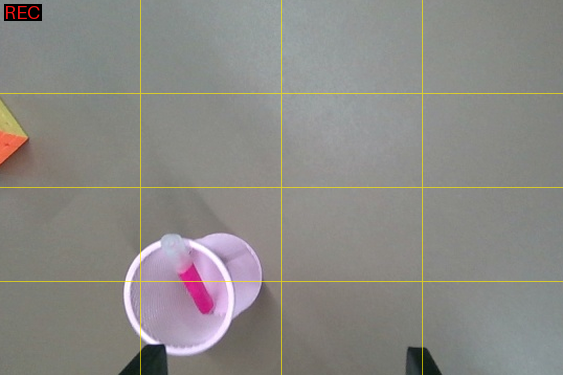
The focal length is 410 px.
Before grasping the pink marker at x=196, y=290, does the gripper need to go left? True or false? True.
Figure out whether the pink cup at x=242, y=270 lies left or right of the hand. left
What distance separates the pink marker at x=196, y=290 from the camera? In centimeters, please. 35.1
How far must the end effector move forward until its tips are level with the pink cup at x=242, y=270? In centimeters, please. 18.9
